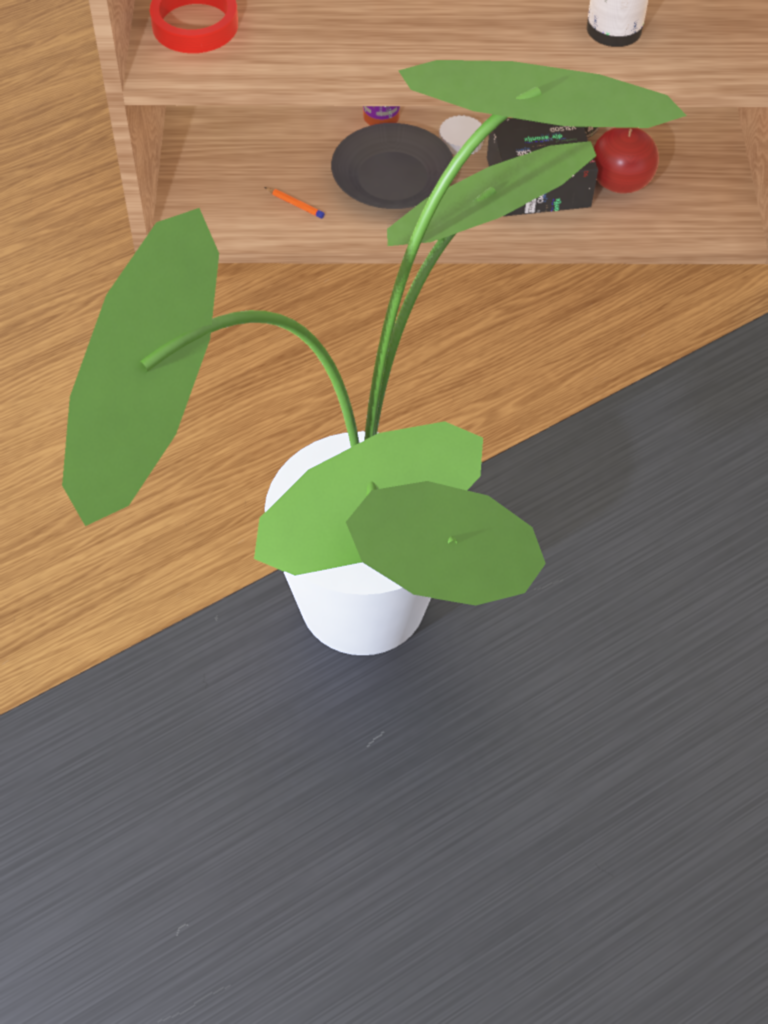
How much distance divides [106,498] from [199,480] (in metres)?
1.178

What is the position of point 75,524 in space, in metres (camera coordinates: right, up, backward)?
(-0.331, -0.013, -1.565)

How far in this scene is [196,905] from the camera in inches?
23.46

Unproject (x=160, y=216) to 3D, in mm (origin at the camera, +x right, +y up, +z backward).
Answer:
(-276, 365, -1799)

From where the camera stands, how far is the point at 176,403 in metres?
0.437

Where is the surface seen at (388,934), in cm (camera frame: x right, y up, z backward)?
(0.2, -17.1, -59.0)

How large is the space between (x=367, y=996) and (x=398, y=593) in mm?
160

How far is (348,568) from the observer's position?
0.599 meters

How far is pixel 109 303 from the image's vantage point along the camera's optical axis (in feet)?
1.351

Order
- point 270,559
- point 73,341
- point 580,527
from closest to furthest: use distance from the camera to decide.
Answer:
point 270,559 < point 580,527 < point 73,341

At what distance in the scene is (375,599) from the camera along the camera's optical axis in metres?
0.599

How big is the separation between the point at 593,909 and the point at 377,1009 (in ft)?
0.319

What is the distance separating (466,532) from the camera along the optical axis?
0.521 meters

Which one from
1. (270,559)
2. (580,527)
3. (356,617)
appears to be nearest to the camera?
(270,559)

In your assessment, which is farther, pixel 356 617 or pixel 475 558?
pixel 356 617

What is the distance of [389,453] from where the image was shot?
0.534m

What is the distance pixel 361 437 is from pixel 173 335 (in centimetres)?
21.5

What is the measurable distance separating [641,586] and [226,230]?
3.965 ft

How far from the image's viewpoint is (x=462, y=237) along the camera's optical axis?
5.858ft

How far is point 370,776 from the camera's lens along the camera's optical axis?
62.8 centimetres

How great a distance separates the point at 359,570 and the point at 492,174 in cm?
16.8

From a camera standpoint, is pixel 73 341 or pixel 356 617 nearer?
pixel 356 617
